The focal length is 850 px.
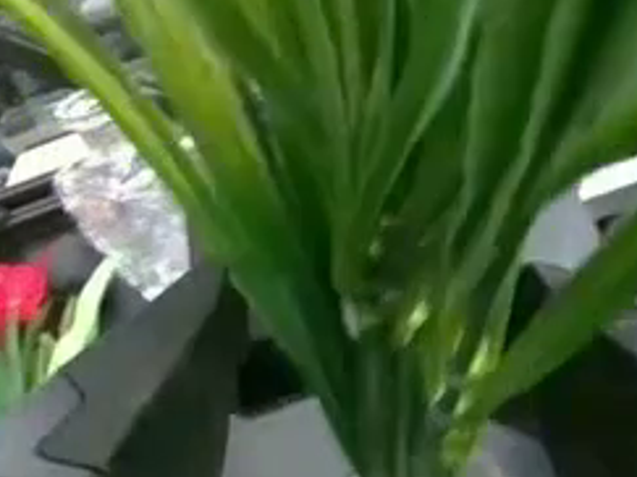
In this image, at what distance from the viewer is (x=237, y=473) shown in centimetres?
37.1

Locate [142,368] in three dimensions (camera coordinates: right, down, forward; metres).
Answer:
(-0.016, 0.011, 0.077)

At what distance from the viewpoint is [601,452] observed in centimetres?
8.5

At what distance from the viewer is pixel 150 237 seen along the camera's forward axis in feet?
1.463

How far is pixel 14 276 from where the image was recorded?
0.487m

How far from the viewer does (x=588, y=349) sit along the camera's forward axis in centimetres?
8.7

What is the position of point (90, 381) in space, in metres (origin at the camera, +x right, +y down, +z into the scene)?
(-0.020, 0.012, 0.074)

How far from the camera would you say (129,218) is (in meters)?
0.439

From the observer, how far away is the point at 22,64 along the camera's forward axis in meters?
0.567

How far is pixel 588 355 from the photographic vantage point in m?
0.087

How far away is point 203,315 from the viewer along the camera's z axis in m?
0.089

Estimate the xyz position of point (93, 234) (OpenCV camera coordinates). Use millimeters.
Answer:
(-122, -3, 460)
